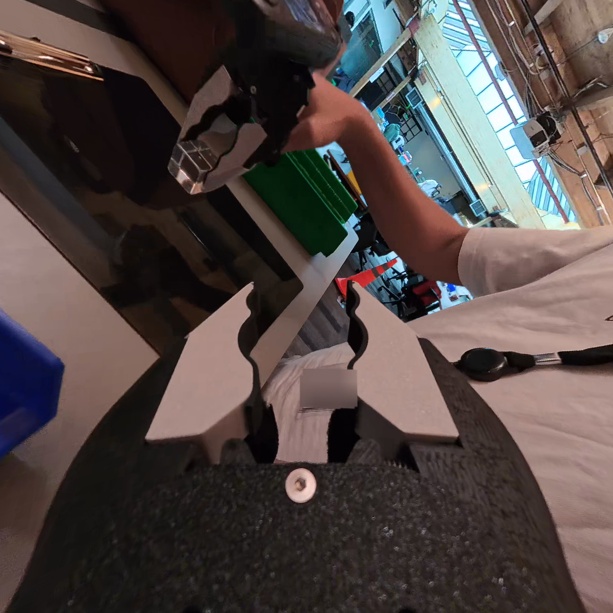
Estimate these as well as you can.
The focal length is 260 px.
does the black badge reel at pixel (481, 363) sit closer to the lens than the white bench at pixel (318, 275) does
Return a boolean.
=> true
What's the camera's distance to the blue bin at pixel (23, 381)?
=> 13 cm.
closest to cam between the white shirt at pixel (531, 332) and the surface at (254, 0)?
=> The surface at (254, 0) is closest.
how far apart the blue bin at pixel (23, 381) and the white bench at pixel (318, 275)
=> 48 cm or so.
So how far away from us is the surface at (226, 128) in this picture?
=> It's 30 cm away.
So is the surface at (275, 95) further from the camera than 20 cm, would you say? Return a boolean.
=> true
